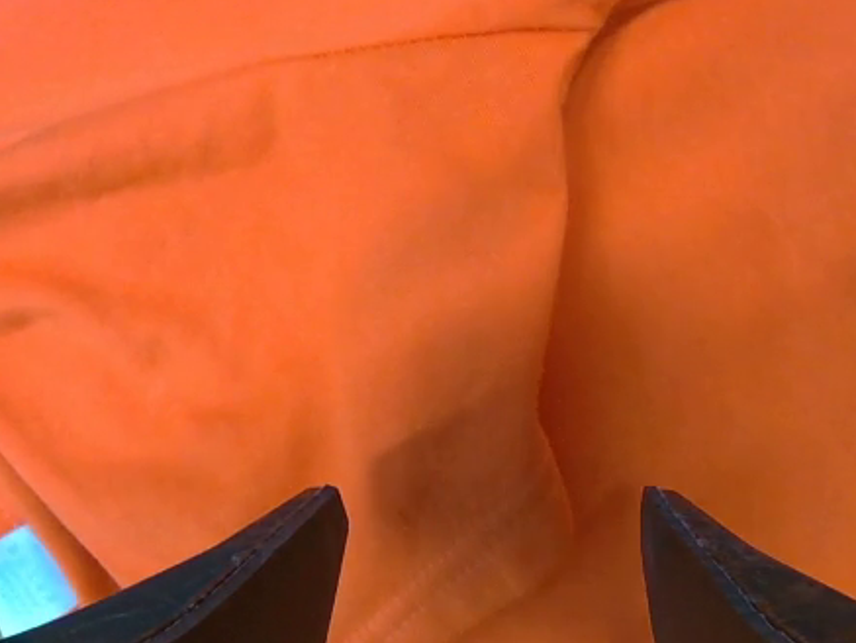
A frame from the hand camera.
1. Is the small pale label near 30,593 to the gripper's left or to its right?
Looks like left.
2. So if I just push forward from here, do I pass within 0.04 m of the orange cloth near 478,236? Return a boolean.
True
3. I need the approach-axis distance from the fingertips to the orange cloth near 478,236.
About 4.8 cm.
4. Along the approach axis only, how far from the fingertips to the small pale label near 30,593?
0.7 cm in the pointing direction.
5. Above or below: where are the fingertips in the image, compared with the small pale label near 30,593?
In the image, the fingertips are above the small pale label near 30,593.
